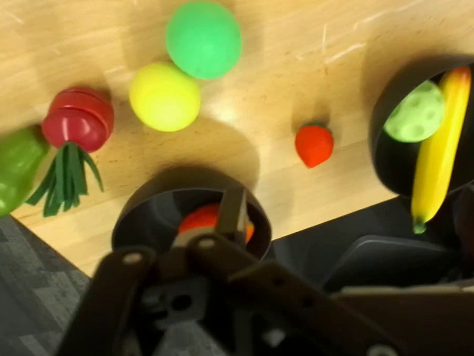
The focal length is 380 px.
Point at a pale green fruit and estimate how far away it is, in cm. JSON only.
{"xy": [415, 113], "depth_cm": 35.3}
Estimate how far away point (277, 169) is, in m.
0.45
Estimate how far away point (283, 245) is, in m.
1.38
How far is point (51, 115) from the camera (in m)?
0.31
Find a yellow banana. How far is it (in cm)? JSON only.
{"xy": [440, 152], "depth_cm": 40.1}
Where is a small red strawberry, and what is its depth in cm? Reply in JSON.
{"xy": [314, 145], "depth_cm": 40.1}
